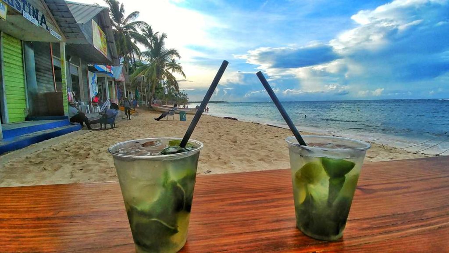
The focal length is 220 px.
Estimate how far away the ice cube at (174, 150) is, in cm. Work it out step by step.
Edge pixels: (160, 153), (189, 150)
True span ≈ 5.9 cm
Span in the image = √((189 - 160)² + (153 - 150)²) = 29 px
Depth = focal length × true span / span in the image = 220 × 5.9 / 29 = 44.8 cm
